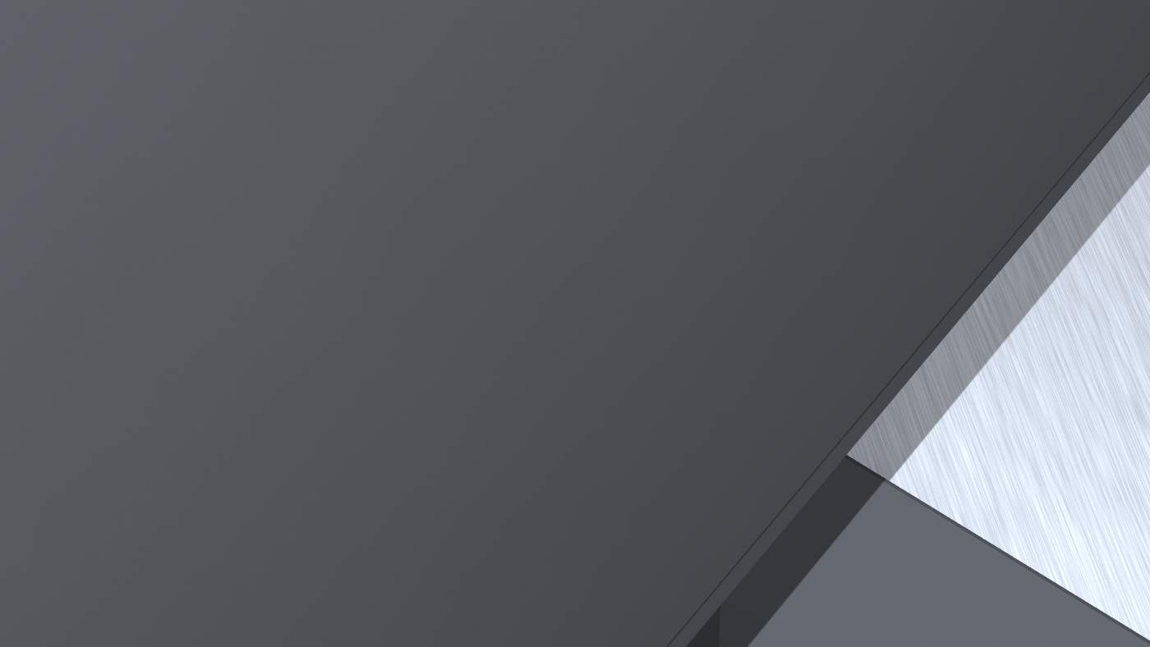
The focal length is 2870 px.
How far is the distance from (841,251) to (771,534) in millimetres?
78

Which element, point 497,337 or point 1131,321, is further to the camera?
point 1131,321

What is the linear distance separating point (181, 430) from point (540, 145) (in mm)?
70

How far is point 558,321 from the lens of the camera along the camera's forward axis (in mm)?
417

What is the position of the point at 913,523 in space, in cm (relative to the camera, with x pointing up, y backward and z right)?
(-4.7, -67.9, 8.0)

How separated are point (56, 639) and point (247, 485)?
3.4cm

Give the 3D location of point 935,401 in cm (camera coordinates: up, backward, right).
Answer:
(-1.9, -71.0, 8.9)

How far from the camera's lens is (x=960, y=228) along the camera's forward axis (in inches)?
22.09

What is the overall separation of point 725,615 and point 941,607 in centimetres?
5.0

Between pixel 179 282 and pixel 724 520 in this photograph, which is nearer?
pixel 179 282

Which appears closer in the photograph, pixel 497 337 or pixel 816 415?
pixel 497 337

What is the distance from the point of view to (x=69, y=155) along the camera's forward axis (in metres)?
0.290

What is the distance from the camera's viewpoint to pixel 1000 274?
2.400 feet

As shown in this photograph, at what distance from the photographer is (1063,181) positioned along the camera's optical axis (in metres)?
0.608

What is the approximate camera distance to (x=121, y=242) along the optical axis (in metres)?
0.306

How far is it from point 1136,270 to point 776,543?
0.128 meters

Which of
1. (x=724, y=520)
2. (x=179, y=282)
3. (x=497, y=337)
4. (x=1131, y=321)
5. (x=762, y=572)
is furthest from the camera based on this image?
(x=1131, y=321)

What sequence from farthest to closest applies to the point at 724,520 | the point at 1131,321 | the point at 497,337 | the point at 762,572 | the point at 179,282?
1. the point at 1131,321
2. the point at 762,572
3. the point at 724,520
4. the point at 497,337
5. the point at 179,282

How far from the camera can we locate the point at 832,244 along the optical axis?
50.2 centimetres

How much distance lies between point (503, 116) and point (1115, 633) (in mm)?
336

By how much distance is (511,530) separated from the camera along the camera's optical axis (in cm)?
44.4

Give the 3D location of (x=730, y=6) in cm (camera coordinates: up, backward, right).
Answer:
(4.5, -41.0, 2.2)

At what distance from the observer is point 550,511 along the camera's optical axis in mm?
454
